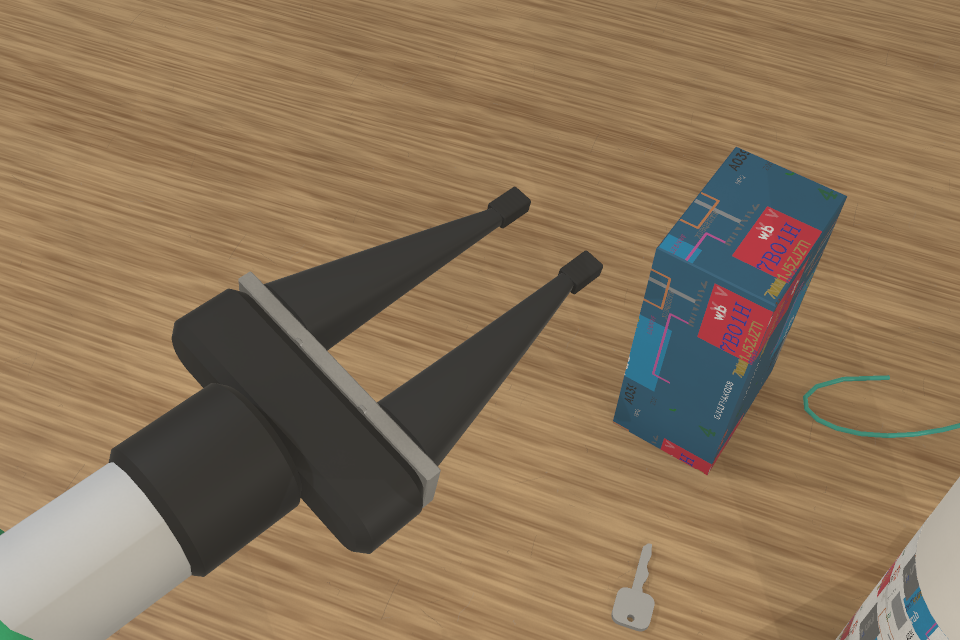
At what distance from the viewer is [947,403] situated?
0.663 m

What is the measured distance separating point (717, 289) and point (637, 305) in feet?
0.606

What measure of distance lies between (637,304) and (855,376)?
142 mm

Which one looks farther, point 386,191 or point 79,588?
point 386,191

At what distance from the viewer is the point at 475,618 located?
563mm

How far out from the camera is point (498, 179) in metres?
0.770

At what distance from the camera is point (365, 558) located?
582mm

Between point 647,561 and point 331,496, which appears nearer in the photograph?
point 331,496

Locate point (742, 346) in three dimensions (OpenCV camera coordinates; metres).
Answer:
(0.130, 0.013, 0.534)

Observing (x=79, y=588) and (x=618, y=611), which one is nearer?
(x=79, y=588)

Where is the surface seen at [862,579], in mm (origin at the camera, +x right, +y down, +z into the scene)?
(208, 141, 587)

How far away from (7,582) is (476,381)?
0.160m

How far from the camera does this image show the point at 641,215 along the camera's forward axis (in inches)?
29.67

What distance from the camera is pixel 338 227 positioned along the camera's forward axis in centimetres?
73.4

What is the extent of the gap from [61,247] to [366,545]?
454mm

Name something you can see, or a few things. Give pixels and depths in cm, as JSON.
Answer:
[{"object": "key", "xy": [635, 598], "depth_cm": 57.0}]

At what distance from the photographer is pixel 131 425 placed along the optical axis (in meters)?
0.628

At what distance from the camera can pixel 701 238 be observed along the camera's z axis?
52.7 cm
